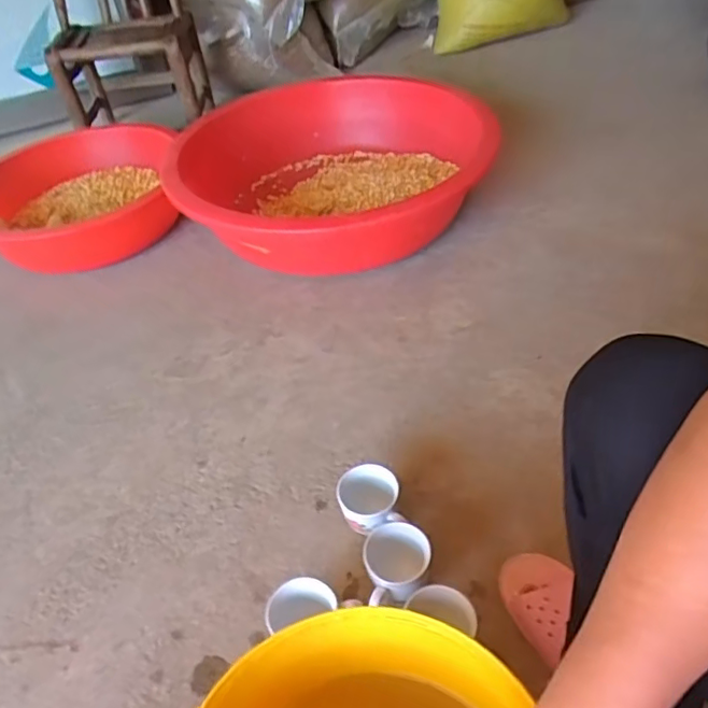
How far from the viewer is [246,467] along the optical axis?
0.885 meters

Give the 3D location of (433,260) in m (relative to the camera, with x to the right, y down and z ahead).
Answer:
(0.157, -0.185, 1.204)

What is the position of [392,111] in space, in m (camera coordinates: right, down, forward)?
(0.088, -0.560, 1.395)

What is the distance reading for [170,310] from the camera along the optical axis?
3.808ft

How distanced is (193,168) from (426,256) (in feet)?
2.040

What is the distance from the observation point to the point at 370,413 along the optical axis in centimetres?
93.7

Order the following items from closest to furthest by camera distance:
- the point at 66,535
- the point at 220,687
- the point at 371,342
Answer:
the point at 220,687, the point at 66,535, the point at 371,342

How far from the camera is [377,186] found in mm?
1261

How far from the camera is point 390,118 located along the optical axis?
1412mm

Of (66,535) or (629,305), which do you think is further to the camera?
(629,305)

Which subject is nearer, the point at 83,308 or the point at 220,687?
the point at 220,687

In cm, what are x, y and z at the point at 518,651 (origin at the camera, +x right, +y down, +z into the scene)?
(18.5, 33.6, 68.2)

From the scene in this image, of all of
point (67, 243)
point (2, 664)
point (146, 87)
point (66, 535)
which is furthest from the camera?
point (146, 87)

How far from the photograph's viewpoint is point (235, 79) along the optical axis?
1.828 metres

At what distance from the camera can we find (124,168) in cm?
144.6

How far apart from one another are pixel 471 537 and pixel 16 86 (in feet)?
5.599

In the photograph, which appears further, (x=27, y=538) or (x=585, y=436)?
(x=27, y=538)

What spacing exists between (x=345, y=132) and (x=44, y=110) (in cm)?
91.3

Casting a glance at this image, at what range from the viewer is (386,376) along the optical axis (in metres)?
0.983

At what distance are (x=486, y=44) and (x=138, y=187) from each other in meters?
1.170

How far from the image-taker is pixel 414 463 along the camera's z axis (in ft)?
2.843

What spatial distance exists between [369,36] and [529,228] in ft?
3.023

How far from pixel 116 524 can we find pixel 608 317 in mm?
849
